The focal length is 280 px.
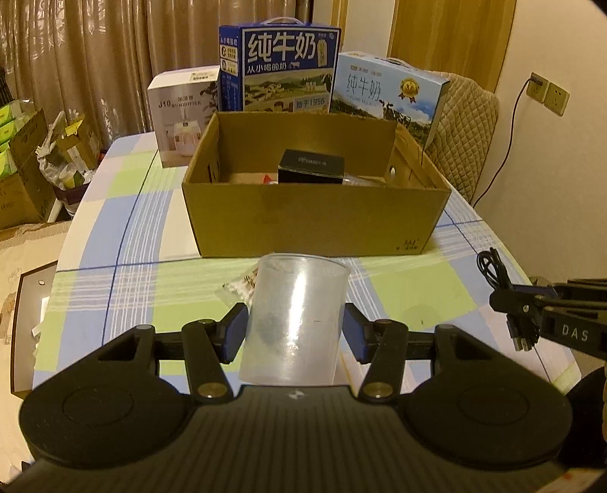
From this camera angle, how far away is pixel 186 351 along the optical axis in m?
0.078

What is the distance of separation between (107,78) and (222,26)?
121.6 cm

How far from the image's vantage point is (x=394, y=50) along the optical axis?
0.626 metres

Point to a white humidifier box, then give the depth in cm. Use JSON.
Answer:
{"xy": [182, 118], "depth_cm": 46.5}

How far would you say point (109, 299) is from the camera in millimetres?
324

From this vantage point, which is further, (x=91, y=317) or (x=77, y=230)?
(x=77, y=230)

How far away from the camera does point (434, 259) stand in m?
0.412

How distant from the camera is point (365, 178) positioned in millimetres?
535

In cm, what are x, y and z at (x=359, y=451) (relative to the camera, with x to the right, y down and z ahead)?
(1.2, 4.0, 4.1)

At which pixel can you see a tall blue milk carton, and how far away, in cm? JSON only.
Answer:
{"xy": [280, 68], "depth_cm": 45.2}

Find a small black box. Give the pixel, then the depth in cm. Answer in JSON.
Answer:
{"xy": [311, 167], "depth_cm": 33.2}

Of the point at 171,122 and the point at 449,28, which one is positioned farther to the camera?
the point at 449,28

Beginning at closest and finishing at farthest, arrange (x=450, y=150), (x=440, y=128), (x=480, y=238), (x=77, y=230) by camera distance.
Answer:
(x=77, y=230) < (x=480, y=238) < (x=440, y=128) < (x=450, y=150)

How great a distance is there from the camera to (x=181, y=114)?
0.460 m

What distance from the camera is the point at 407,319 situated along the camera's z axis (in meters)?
0.337

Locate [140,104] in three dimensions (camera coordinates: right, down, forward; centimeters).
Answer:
(-84.8, -74.0, 125.3)

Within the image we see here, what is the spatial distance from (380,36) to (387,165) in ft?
1.549

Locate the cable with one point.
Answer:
[493,266]

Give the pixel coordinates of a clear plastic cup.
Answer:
[294,319]

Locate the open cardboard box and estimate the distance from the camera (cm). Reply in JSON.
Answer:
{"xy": [315, 224], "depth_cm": 34.9}

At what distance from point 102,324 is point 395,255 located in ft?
1.411

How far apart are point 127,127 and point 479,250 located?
5.686ft

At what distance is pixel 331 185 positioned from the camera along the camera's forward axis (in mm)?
306
